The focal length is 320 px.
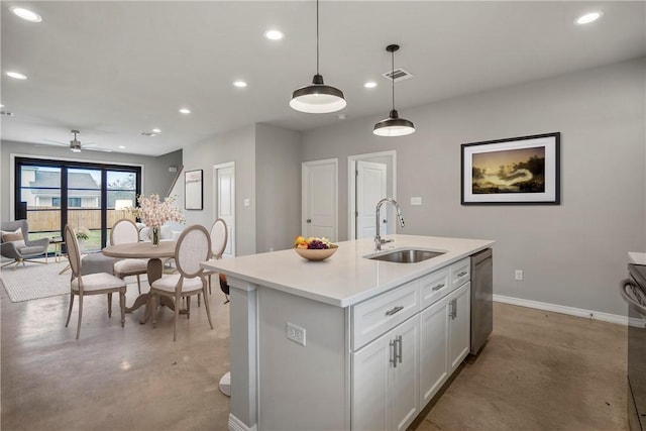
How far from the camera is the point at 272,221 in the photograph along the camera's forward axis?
588 centimetres

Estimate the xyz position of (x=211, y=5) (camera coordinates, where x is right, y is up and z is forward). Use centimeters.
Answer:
(-80, 151, 232)

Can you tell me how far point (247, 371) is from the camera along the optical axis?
1605 mm

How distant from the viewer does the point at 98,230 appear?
8.52m

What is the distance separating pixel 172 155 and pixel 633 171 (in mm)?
10060

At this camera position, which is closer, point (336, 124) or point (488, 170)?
point (488, 170)

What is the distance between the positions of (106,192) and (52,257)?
2034mm

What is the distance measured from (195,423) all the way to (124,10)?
2.81m

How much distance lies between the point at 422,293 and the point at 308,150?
477 cm

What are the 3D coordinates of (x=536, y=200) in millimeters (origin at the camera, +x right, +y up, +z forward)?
(2431, 172, 3682)

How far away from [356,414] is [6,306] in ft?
15.1

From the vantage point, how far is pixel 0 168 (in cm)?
705

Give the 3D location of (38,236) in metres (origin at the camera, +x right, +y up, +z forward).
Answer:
(-6.75, -0.50, 7.68)

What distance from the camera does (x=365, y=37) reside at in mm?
2740

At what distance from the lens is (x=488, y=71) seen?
3.43m

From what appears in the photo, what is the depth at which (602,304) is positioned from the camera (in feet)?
11.0

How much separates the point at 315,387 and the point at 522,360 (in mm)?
1962

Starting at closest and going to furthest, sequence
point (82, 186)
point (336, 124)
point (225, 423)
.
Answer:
point (225, 423) < point (336, 124) < point (82, 186)

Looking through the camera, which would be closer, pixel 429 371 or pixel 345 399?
pixel 345 399

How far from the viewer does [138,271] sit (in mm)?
3934

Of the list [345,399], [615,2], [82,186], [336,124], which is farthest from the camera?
[82,186]

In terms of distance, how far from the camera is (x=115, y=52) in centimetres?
301

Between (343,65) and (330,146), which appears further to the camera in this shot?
(330,146)
